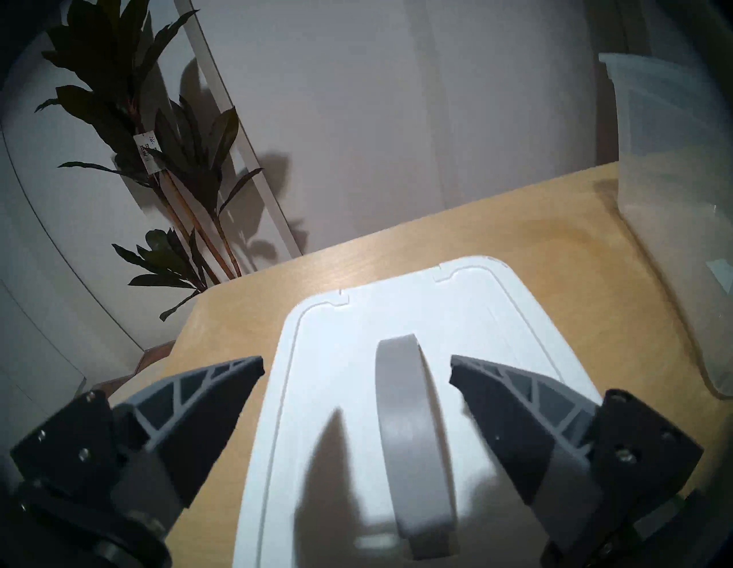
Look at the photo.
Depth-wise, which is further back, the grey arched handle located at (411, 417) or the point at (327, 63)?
The point at (327, 63)

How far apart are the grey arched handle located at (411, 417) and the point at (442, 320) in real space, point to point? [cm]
Approx. 10.3 centimetres

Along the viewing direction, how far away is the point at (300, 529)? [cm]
Approx. 12.9 centimetres

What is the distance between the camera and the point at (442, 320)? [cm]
Approx. 20.9 centimetres

